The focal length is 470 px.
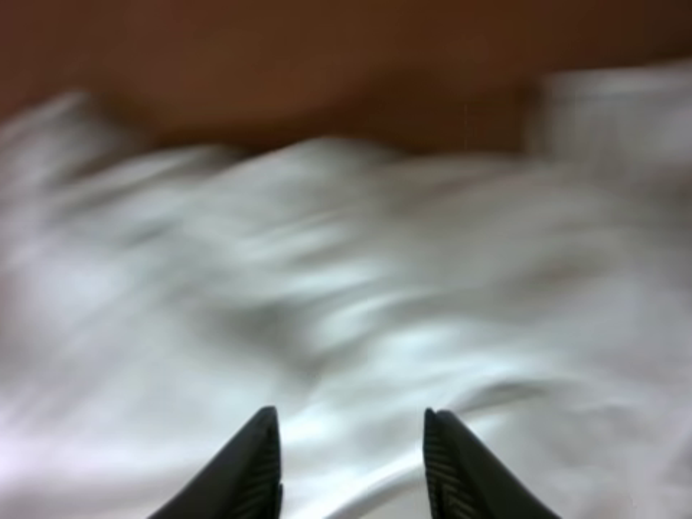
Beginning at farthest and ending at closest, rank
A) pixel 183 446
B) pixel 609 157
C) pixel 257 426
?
pixel 183 446 > pixel 609 157 > pixel 257 426

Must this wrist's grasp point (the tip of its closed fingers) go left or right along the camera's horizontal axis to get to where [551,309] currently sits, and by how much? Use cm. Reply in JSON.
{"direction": "right", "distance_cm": 6.6}

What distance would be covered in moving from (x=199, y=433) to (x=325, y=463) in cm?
5.3

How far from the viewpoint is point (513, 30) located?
14.3 centimetres

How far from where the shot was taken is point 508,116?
0.148 m

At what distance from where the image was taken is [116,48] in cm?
16.8

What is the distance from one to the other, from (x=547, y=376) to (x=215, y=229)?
0.129 metres

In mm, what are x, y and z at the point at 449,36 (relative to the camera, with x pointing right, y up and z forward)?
(33, 71, 147)

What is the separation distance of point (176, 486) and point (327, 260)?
118mm

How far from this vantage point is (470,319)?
0.161m

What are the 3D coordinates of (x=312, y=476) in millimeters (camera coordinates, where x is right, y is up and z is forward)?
(-13, -85, 183)

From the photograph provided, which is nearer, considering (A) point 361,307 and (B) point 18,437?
(A) point 361,307

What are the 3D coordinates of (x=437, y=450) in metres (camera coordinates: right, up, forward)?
(0.016, -0.034, 0.082)

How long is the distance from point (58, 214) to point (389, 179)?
13.0 centimetres

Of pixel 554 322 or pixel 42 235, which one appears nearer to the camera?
pixel 554 322

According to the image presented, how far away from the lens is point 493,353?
0.162m

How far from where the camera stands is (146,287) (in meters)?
0.184

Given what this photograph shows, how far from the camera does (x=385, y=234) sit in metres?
0.161

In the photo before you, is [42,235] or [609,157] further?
[42,235]

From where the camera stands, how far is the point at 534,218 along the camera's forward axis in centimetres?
15.2

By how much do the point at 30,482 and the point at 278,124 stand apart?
0.630 feet

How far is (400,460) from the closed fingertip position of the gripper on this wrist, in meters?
0.092

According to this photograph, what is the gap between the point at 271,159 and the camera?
0.164 metres

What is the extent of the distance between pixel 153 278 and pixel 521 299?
5.36 inches

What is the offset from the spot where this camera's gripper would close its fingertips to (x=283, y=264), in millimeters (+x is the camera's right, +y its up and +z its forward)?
(-26, 33, 75)

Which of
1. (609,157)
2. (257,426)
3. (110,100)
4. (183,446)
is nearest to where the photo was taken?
(257,426)

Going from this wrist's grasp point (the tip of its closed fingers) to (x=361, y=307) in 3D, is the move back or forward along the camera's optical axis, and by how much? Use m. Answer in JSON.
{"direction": "forward", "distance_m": 0.073}
